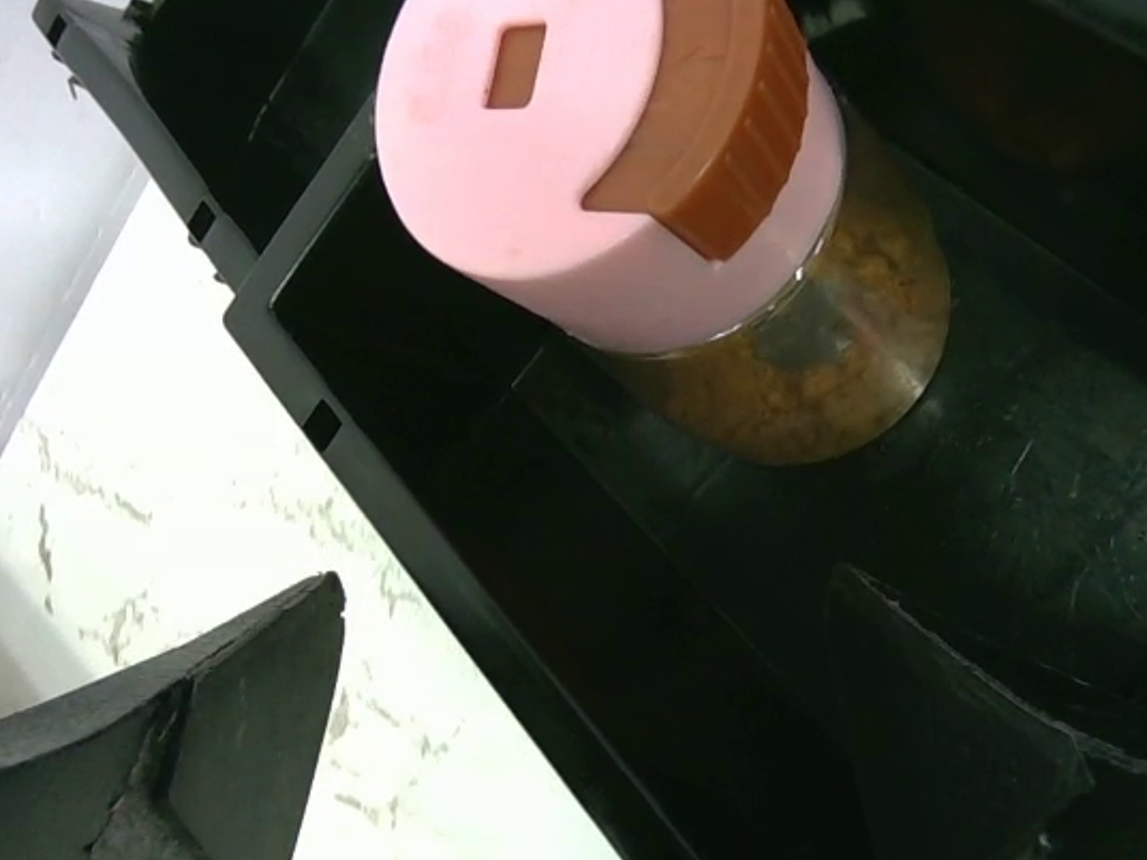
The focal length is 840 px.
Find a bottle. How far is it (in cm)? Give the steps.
Pixel: (625, 148)
Edge pixels: (568, 333), (790, 13)
Span in pixels = sqrt((790 - 568)^2 + (333 - 13)^2) = 389 px
Physical span: about 4.0 cm
Distance from the camera = focal length * physical span / span in pixels = 840 * 4.0 / 389 = 8.6 cm
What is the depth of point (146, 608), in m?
0.292
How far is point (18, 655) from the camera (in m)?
0.328
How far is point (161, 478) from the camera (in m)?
0.295
